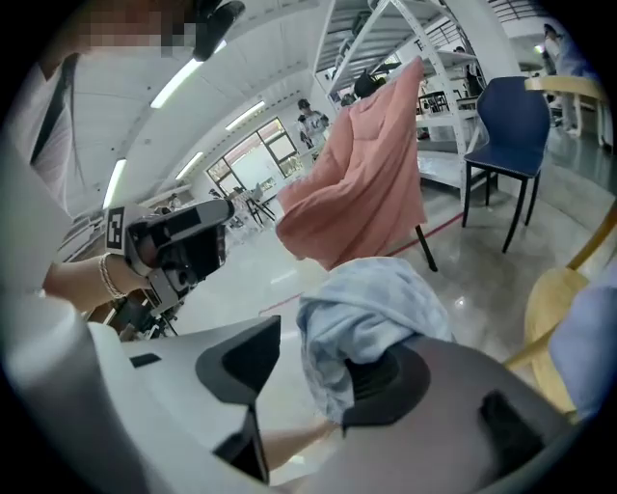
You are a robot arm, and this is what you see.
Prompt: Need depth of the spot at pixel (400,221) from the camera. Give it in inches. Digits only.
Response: 17.4

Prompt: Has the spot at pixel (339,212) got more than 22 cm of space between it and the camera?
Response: Yep.

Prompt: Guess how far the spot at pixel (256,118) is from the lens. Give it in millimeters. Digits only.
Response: 3575

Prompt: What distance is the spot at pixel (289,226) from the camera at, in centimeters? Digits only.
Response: 37.2

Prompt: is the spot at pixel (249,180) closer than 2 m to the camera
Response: Nope.

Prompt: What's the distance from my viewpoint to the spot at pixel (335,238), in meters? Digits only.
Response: 0.417

